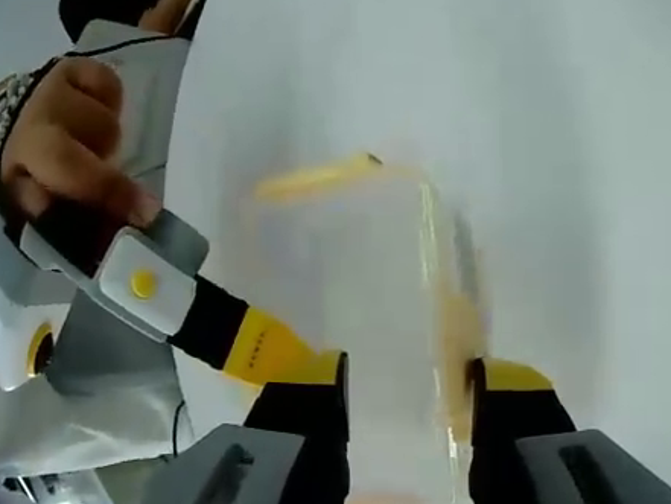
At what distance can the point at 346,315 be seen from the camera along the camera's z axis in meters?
0.218

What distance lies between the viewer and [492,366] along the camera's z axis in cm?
9.2

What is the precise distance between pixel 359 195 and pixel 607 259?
162 millimetres

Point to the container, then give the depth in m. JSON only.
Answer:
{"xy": [364, 334], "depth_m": 0.212}

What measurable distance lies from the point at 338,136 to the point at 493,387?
0.192m

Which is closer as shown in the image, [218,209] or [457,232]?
[457,232]

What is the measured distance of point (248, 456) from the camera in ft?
0.189

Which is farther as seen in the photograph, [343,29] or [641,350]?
[343,29]

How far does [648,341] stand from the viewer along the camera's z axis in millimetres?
117

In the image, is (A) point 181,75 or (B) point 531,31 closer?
(B) point 531,31

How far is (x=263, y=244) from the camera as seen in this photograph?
256 millimetres

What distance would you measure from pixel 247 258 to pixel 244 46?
0.720 feet

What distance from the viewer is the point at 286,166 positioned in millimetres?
244

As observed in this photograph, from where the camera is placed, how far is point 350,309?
0.711 feet

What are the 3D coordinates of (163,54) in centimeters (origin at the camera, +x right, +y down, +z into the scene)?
(-25.0, -24.8, 33.0)

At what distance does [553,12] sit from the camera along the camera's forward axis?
0.450 feet

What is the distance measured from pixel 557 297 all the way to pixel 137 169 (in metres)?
0.438

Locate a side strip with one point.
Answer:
[452,334]

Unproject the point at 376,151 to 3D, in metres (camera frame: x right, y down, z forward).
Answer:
(0.026, -0.067, 0.205)
